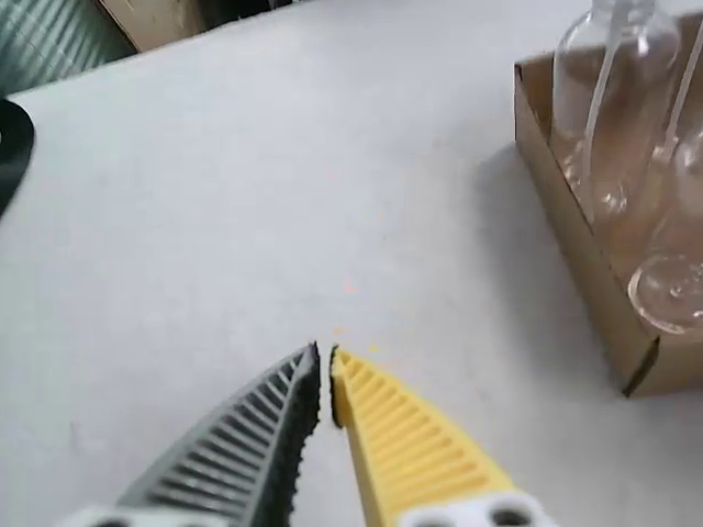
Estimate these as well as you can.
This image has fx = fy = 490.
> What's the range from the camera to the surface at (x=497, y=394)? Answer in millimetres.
207 millimetres
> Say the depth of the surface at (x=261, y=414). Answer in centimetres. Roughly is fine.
10 centimetres
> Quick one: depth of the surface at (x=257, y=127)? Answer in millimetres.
344 millimetres
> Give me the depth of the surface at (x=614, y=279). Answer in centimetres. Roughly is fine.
17 centimetres
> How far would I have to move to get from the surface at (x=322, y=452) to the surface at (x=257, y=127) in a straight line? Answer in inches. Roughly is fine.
9 inches
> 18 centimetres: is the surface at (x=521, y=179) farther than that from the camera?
Yep
